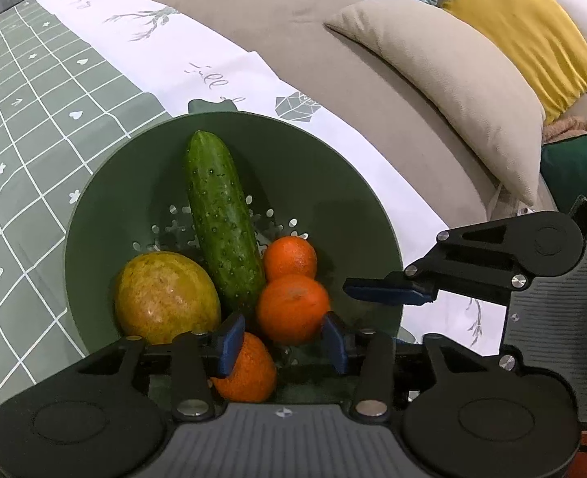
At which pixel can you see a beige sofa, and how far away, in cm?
(362, 76), 39.4 cm

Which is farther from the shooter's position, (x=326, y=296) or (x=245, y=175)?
(x=245, y=175)

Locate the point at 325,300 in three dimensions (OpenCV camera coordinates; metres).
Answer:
(0.017, 0.032, 0.156)

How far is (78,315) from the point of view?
0.11m

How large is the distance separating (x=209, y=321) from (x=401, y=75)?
0.47 meters

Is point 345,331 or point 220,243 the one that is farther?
point 220,243

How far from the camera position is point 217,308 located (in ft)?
0.56

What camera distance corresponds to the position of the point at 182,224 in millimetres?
224

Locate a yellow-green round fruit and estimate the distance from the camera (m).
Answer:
(166,296), 0.149 m

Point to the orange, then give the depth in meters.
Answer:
(293, 308), 0.149 meters

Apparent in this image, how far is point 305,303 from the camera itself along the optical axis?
0.493 ft

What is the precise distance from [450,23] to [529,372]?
0.64m

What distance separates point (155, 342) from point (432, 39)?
0.53 metres

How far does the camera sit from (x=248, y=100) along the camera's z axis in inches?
12.08

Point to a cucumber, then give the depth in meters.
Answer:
(220, 227), 0.182 meters

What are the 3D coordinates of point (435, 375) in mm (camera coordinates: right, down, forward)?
(38, 36, 69)

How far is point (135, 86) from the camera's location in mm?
267

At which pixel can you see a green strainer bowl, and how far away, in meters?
(321, 170), 0.211 meters

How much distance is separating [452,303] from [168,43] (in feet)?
1.52

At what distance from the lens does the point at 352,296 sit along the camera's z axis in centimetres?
18.5

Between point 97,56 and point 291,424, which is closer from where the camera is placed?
point 291,424

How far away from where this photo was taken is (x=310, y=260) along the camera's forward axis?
21.0 centimetres
